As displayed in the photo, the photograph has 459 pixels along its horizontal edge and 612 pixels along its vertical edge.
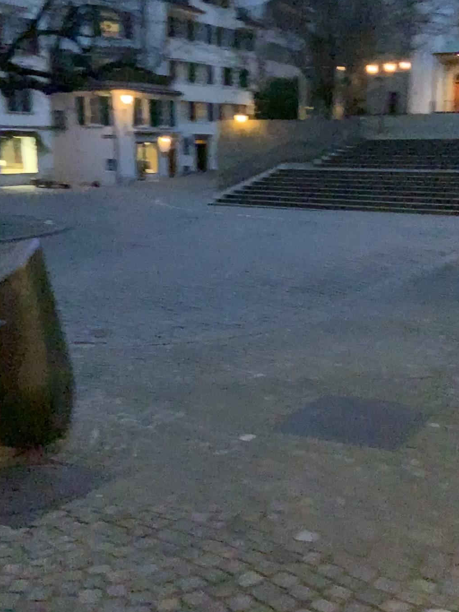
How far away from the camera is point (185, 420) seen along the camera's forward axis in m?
4.58

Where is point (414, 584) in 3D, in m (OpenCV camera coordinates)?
(0.66, 0.99, 2.55)

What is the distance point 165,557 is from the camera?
277 cm

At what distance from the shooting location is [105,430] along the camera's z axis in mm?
4460

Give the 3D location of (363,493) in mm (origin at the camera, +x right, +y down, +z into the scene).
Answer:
(632, 883, 3357)

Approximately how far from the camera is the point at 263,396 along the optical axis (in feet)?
16.2

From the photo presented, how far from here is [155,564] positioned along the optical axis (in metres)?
2.72

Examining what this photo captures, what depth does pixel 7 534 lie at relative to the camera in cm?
307

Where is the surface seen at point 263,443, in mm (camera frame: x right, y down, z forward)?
(193, 787, 4105)

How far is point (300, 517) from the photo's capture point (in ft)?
10.3

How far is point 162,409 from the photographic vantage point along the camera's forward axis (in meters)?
4.79

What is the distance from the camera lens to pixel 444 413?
174 inches
